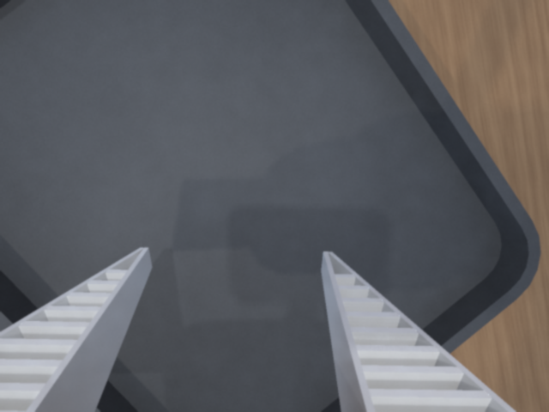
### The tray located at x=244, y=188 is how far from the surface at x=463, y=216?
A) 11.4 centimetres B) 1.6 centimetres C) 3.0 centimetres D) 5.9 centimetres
A

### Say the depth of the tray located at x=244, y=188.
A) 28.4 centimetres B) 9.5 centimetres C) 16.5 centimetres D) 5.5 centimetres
C

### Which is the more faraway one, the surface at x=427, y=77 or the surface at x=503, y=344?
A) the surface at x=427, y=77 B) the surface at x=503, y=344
B

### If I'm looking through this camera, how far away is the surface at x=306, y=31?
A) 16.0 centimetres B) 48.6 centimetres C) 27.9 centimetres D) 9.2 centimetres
A

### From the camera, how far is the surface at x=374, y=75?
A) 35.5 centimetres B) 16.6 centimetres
B

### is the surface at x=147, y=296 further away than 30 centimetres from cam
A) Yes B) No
B

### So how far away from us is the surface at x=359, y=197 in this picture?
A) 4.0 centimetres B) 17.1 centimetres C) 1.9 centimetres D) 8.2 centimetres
B

